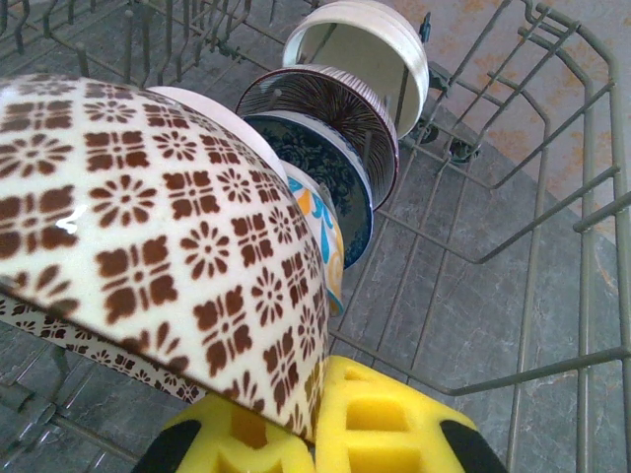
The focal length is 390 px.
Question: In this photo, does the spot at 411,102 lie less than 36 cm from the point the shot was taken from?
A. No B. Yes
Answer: B

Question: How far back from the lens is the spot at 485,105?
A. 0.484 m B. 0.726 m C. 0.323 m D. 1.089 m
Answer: A

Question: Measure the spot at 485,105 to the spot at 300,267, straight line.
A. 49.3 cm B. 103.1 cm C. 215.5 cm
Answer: A

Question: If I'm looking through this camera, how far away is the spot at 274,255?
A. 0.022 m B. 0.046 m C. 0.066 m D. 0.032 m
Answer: C

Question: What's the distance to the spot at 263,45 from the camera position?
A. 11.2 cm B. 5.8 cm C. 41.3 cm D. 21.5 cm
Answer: C

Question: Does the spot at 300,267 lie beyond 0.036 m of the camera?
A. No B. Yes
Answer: B

